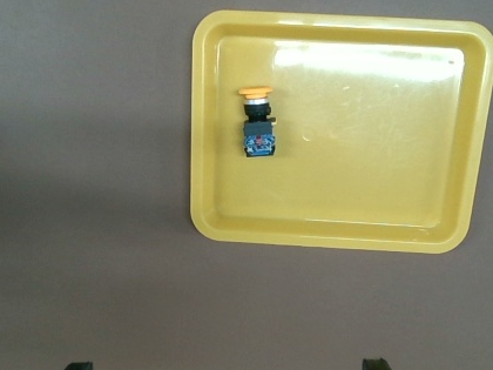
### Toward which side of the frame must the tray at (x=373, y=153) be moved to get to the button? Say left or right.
left

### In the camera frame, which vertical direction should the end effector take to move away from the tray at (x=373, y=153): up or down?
down

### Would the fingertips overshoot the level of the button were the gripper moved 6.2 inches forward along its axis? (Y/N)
N.

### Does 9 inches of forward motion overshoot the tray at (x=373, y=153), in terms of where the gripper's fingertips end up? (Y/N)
N.

